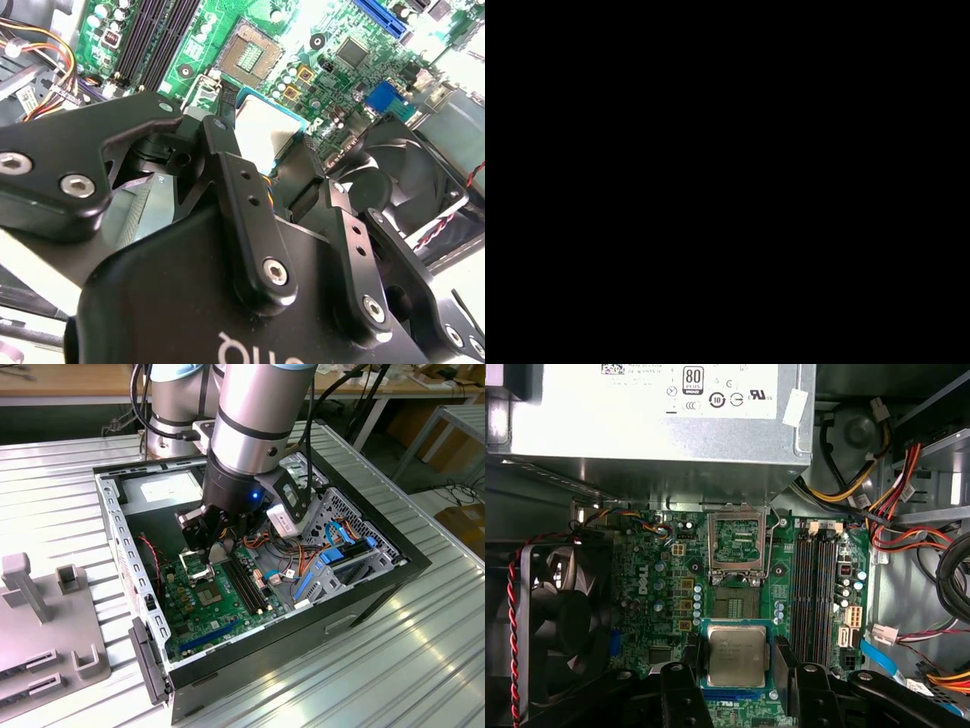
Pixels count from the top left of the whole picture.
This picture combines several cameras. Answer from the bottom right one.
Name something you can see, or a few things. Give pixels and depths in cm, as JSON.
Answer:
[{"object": "black fan", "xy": [557, 621], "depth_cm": 15.8}, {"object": "open socket", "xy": [739, 594], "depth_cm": 26.8}, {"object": "grey power supply", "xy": [659, 417], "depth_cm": 12.6}, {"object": "green motherboard", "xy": [649, 591], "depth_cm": 27.2}, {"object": "cpu", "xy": [736, 653], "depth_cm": 15.6}]

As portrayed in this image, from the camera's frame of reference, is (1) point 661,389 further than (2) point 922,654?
No

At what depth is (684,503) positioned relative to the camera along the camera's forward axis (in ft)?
0.92

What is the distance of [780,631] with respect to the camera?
0.892 feet

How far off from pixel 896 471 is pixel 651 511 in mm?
223

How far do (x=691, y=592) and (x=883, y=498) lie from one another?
17.6cm

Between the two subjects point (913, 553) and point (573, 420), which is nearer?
point (573, 420)

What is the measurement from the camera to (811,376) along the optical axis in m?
0.12

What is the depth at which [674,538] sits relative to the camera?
0.27 meters

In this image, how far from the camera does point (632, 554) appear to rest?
0.888 feet

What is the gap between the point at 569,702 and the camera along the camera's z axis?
0.08m

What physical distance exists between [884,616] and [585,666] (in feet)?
0.86

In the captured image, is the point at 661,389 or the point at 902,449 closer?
the point at 661,389

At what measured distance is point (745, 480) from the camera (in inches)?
6.51

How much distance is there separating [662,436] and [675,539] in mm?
148

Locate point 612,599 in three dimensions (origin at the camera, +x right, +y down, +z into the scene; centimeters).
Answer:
(-10.3, 4.3, 27.1)

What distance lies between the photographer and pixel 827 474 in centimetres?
27.6

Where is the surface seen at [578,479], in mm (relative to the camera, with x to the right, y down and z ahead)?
(-87, -43, 176)
